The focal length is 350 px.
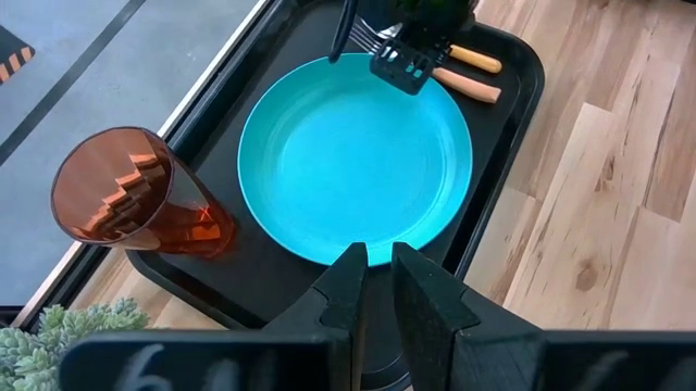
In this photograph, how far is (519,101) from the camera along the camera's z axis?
0.425 metres

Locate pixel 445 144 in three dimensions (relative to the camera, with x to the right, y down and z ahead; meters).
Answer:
(0.108, -0.061, 0.401)

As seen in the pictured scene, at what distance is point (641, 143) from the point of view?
1.339 ft

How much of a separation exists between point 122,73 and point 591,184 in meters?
1.848

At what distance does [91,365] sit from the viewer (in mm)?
36

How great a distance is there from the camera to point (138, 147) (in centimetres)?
27.3

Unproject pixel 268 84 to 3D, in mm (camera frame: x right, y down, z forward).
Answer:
(-107, -149, 455)

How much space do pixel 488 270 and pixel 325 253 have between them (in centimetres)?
17.2

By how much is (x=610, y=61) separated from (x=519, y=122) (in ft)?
0.546

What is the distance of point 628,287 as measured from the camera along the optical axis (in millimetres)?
359

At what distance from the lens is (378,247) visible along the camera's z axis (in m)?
0.367

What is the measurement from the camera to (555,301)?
0.357m

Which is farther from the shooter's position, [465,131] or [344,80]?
[344,80]

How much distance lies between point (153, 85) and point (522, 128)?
162.2cm

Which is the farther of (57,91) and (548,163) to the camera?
(57,91)

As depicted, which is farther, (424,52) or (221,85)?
(221,85)

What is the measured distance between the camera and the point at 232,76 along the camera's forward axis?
1.451 ft

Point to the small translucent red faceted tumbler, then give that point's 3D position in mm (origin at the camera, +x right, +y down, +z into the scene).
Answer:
[137,213], at (-188, 13, 309)
